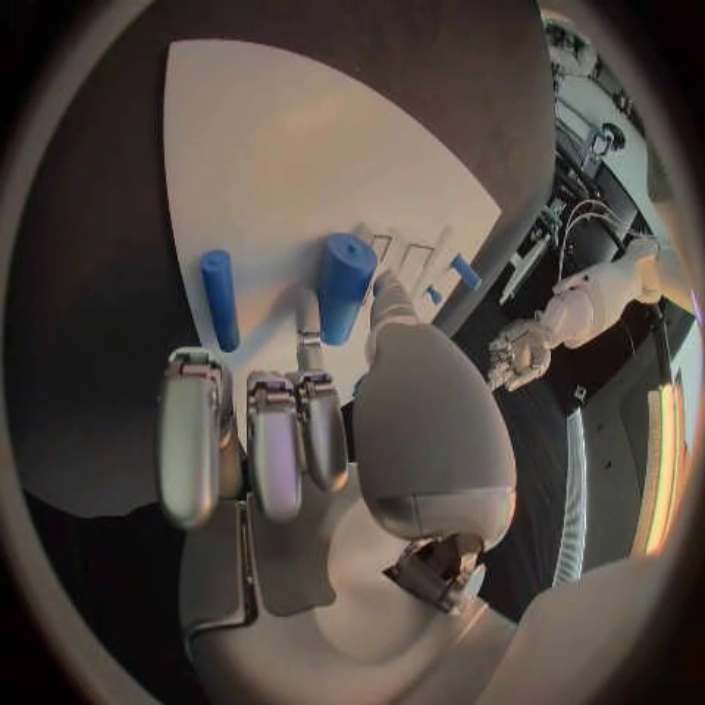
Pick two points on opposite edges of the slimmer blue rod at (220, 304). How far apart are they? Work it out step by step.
Actual size ≈ 4.8 cm
Edges: (213, 250), (228, 352)
Size in the image = √((228 − 213)² + (352 − 250)²) = 103 px
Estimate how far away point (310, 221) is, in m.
0.104
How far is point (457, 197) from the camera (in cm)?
15.8
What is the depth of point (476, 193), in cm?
17.0
